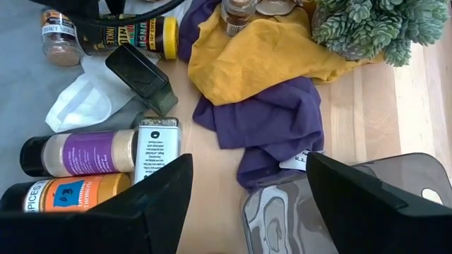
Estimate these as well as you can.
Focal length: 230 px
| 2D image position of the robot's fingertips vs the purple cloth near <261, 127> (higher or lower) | lower |
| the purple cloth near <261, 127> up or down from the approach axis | down |
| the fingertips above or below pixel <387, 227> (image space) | above |
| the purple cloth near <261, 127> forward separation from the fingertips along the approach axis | 15.6 cm |
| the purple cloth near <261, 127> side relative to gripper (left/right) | right |
